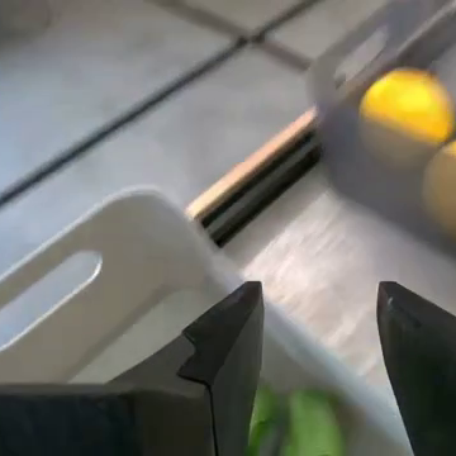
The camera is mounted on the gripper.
Q1. Left/right offset of the pale basket @ (x=71, y=291) with respect to the end effector? Reply in plain English.
A1. Approximately 111 mm to the left.

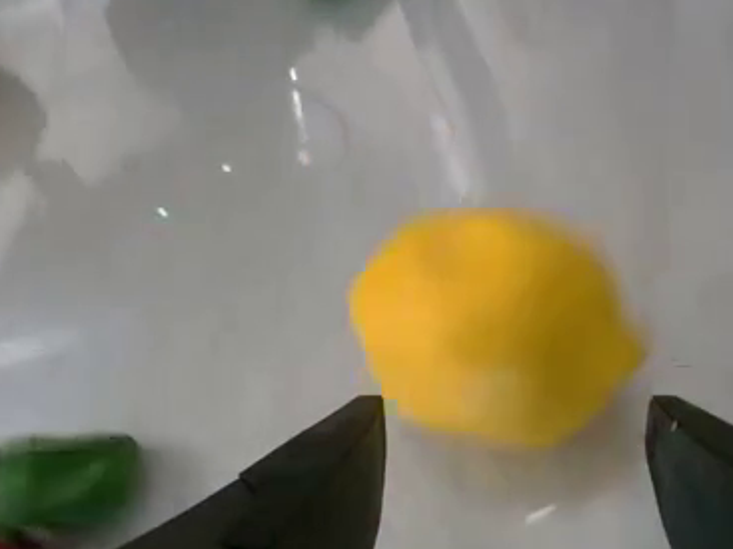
Q2. Left/right offset of the yellow lemon @ (x=496, y=326) with respect to the end effector? Reply in plain English.
A2. Approximately 4 mm to the left.

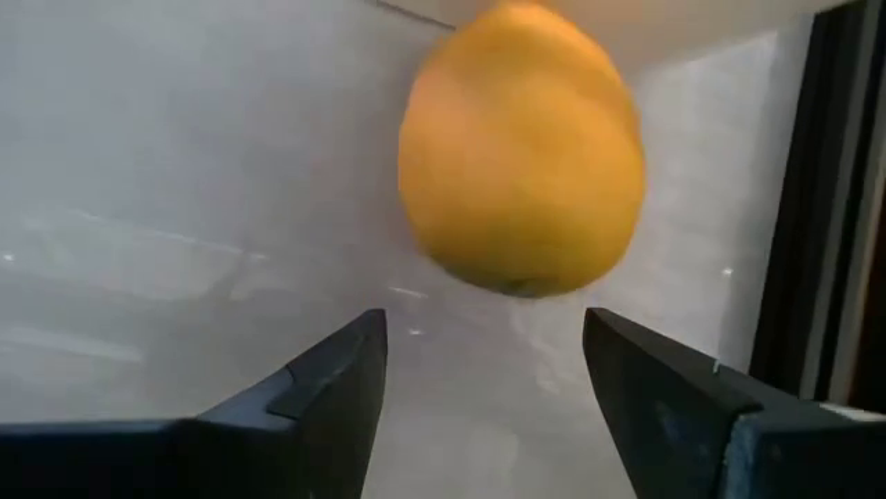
Q3. Left/right offset of the orange fruit @ (x=522, y=146) with respect to the end effector? Reply in plain English.
A3. Approximately 4 mm to the right.

